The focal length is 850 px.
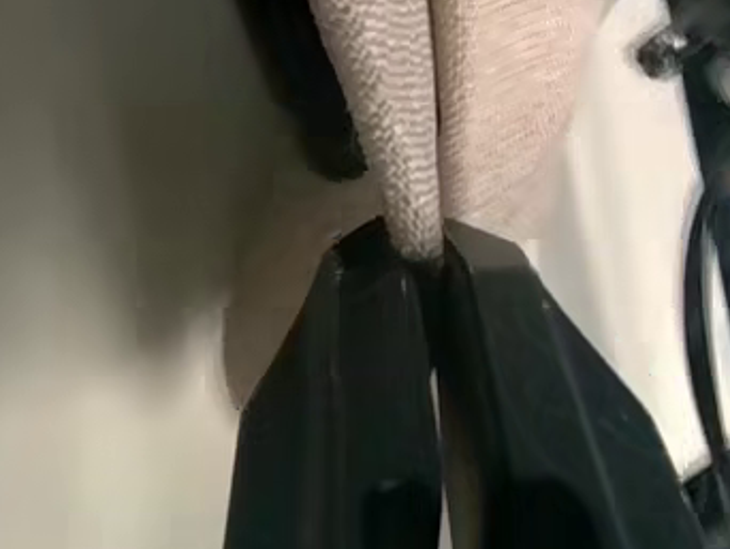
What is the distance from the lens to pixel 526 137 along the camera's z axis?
0.12 metres

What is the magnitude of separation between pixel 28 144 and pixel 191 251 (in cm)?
4.6

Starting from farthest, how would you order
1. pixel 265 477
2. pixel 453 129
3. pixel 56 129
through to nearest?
1. pixel 56 129
2. pixel 453 129
3. pixel 265 477

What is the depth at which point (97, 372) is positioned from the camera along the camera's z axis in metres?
0.17

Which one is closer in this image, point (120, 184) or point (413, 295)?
point (413, 295)

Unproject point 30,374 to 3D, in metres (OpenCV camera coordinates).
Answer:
(-0.064, 0.019, 0.159)

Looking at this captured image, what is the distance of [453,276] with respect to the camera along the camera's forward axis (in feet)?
0.26

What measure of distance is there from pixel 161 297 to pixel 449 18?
121 millimetres

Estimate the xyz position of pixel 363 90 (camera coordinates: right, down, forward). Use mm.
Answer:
(0, -17, 77)

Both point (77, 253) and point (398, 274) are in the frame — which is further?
point (77, 253)

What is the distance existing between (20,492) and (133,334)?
0.133ft

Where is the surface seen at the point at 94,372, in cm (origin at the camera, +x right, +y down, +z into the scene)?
(-5.5, 2.0, 17.2)

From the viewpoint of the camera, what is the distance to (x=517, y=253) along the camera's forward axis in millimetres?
82

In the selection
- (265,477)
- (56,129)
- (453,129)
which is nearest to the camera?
(265,477)

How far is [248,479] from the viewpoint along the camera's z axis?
0.213ft

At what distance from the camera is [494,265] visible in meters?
0.08

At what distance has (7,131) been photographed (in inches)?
6.38

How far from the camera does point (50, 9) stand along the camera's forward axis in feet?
0.57

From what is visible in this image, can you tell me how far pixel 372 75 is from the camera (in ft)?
0.25

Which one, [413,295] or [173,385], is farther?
[173,385]

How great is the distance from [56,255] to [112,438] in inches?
1.54

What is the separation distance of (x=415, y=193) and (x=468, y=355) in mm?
18

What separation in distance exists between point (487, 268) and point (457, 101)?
24 mm
